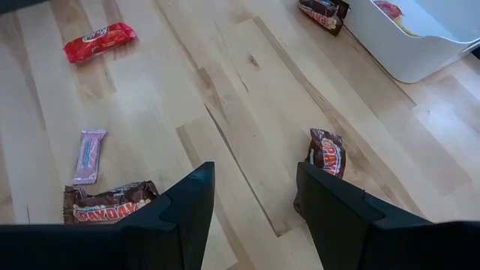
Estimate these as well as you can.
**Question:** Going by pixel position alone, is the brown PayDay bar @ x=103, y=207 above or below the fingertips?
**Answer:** below

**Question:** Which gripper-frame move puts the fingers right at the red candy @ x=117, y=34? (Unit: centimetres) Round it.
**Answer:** left 17 centimetres, up 7 centimetres, forward 24 centimetres

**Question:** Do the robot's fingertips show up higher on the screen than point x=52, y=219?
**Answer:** yes

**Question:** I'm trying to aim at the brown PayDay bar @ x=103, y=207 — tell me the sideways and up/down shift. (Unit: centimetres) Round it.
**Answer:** left 13 centimetres, down 8 centimetres

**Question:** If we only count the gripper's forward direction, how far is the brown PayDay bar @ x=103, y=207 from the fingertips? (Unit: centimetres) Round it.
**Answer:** 9 centimetres

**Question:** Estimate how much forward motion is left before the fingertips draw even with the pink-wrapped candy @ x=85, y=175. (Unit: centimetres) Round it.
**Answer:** 13 centimetres

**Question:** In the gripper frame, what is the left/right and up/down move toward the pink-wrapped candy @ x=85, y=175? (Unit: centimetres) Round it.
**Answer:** left 17 centimetres, down 7 centimetres

